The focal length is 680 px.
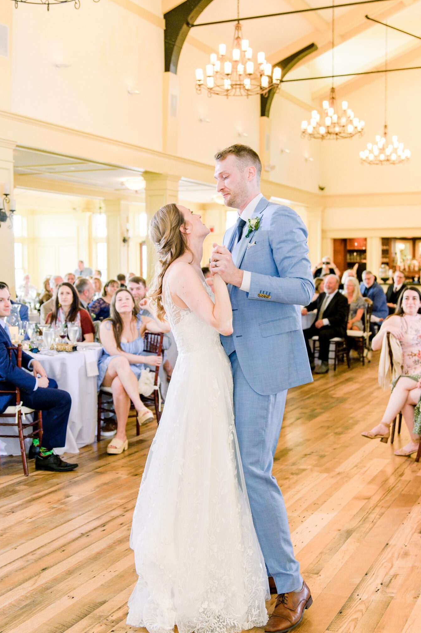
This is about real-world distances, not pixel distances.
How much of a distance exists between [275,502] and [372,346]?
3198 mm

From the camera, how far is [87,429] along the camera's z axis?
5.56 metres

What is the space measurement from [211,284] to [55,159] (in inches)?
355

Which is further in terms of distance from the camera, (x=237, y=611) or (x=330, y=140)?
(x=330, y=140)

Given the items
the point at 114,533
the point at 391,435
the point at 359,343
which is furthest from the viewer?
the point at 359,343

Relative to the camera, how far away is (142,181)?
11.9 m

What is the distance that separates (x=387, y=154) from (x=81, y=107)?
26.3 feet

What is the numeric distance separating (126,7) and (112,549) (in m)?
8.59

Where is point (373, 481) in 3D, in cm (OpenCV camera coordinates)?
(110, 111, 466)

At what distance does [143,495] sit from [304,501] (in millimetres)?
1719

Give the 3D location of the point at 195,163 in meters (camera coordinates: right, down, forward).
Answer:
(-0.27, -2.75, 12.20)

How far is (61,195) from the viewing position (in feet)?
53.2

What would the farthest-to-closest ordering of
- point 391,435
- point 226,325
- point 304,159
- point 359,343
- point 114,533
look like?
1. point 304,159
2. point 359,343
3. point 391,435
4. point 114,533
5. point 226,325

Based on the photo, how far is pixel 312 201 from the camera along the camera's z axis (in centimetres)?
1810

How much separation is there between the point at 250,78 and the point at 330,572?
7473 mm

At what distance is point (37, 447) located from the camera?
5.02m

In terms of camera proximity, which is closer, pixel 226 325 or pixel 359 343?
pixel 226 325

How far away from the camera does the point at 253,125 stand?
14.5 m

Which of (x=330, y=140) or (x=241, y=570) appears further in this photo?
(x=330, y=140)

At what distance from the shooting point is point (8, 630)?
2715 millimetres

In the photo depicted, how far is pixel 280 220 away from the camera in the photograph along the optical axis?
256 centimetres

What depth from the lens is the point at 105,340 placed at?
5636mm

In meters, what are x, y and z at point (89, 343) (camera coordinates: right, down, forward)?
(-1.06, 0.23, 5.96)
